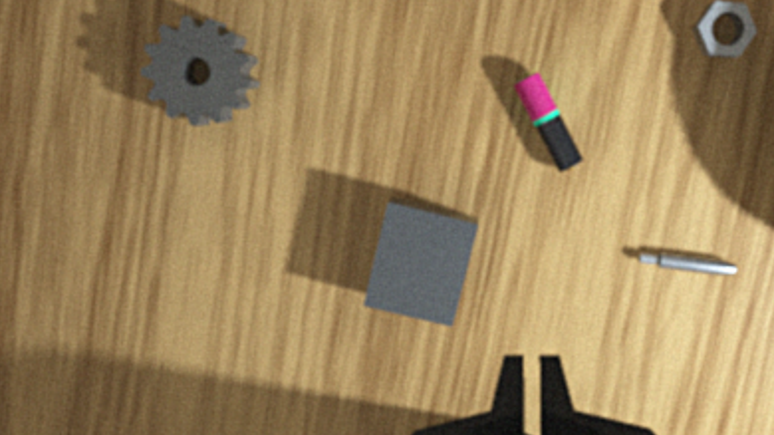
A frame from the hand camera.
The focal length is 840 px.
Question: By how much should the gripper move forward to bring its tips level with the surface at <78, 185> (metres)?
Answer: 0.243

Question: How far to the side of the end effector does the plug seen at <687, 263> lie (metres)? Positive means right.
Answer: 0.083

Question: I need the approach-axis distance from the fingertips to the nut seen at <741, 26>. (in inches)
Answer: 10.6

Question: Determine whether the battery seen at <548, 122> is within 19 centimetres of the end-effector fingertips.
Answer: No

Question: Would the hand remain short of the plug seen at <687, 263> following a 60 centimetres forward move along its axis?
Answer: No

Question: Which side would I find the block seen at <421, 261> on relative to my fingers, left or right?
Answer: left

